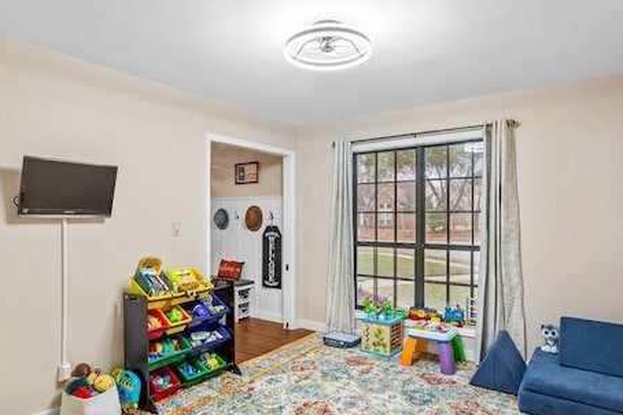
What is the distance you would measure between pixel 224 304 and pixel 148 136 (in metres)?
1.65

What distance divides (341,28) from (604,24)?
64.1 inches

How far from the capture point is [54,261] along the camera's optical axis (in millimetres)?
2869

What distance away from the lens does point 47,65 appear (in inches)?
112

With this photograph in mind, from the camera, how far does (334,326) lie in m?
4.95

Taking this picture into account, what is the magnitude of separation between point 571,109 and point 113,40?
374 centimetres

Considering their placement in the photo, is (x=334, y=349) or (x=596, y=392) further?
(x=334, y=349)

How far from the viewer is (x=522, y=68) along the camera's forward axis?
129 inches

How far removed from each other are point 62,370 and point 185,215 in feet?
5.09

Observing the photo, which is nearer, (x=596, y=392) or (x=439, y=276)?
(x=596, y=392)

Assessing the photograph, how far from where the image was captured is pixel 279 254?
561 cm

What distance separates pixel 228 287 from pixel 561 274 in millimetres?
3013

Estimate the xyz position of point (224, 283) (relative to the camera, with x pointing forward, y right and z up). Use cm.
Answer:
(386, -82, -72)

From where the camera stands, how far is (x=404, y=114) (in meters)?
4.57

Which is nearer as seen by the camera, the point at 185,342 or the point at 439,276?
the point at 185,342

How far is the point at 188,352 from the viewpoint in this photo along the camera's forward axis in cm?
344

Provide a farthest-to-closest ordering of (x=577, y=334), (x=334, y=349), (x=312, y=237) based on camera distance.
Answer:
1. (x=312, y=237)
2. (x=334, y=349)
3. (x=577, y=334)

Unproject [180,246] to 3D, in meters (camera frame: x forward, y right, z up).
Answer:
(3.78, -1.22, -0.36)

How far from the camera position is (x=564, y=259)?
12.1 feet

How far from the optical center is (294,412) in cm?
304

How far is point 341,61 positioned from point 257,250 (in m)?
3.59

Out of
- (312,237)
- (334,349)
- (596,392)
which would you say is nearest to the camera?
(596,392)

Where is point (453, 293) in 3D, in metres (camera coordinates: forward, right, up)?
(4.38, 1.50, -0.91)
